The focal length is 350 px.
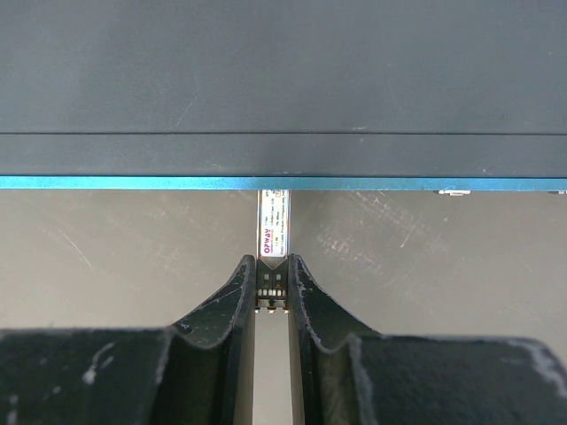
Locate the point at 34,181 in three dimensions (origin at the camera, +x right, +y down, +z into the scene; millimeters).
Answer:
(-93, -13, 128)

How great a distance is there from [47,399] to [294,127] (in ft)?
0.357

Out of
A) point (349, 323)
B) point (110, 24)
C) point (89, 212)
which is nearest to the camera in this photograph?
point (349, 323)

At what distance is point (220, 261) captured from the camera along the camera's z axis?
17.9 cm

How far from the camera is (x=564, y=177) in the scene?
12.8 centimetres

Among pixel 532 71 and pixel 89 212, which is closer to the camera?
pixel 532 71

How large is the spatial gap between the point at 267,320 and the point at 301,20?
0.142 metres

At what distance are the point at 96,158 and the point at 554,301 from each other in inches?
9.07

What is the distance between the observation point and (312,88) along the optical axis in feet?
0.400

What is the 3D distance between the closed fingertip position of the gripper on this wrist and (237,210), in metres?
0.039

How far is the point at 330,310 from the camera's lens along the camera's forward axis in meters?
0.088

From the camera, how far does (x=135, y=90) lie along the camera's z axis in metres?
0.122

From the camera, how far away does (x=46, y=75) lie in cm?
12.1

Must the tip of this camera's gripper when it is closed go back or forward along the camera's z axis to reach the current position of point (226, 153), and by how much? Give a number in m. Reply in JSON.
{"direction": "back", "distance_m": 0.023}

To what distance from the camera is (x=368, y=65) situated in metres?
0.120

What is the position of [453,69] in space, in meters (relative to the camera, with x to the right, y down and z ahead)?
(0.059, -0.051, 0.120)

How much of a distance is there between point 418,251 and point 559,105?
8.5cm

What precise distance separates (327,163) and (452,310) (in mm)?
117

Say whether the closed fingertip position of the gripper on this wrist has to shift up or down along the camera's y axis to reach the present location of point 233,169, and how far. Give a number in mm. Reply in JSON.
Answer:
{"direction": "up", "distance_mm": 37}

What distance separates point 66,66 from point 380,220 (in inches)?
5.77

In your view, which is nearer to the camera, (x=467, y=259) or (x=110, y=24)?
(x=110, y=24)

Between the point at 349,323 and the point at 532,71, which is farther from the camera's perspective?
the point at 532,71

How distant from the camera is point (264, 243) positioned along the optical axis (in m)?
0.143

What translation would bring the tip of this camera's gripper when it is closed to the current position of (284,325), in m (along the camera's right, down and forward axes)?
(0.004, 0.039, 0.037)

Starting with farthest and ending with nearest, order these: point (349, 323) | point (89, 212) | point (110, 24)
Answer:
point (89, 212) → point (110, 24) → point (349, 323)

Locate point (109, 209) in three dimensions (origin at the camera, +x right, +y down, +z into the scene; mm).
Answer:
(-88, -3, 174)

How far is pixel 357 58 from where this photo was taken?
120 mm
